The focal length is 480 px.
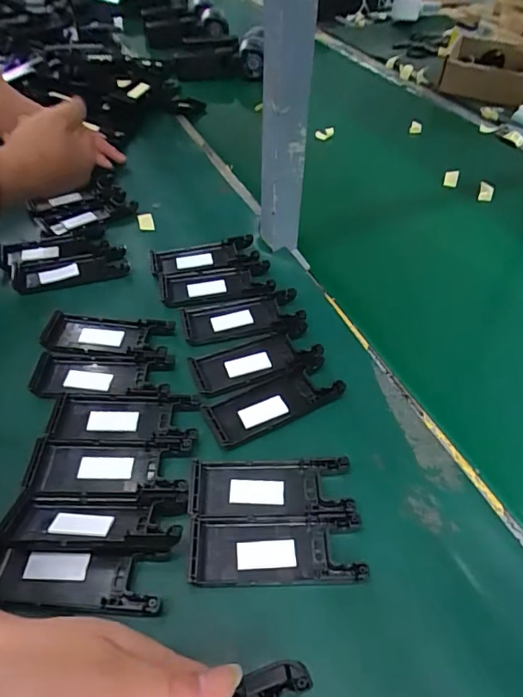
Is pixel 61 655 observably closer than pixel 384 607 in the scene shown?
Yes

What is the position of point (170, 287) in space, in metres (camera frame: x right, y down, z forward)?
(-0.086, -0.058, 0.457)

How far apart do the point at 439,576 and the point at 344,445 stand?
0.10 m

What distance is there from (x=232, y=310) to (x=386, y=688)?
292mm

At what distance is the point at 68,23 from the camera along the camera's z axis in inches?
34.48

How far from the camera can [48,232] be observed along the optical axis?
505 mm

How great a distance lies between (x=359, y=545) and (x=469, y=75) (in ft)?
2.96

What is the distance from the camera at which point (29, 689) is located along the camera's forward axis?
0.534 feet

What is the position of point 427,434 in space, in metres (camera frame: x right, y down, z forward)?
(0.126, 0.065, 0.364)

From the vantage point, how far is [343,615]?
0.27 meters

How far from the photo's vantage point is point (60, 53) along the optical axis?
2.412ft

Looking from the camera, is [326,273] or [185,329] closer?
[185,329]

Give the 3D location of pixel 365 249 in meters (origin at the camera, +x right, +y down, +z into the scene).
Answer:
(0.144, -0.137, 0.672)

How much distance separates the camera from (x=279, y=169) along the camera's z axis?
17.04 inches

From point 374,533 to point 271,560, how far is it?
0.219ft

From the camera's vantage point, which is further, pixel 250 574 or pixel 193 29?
pixel 193 29

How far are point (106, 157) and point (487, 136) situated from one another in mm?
574

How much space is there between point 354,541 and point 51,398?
237 mm

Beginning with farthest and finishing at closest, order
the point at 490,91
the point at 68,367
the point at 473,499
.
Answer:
the point at 490,91 > the point at 68,367 > the point at 473,499

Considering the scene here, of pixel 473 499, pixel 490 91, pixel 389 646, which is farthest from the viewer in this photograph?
pixel 490 91

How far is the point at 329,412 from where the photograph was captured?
360 mm

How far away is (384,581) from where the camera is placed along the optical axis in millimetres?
281

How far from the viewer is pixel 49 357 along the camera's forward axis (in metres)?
0.39
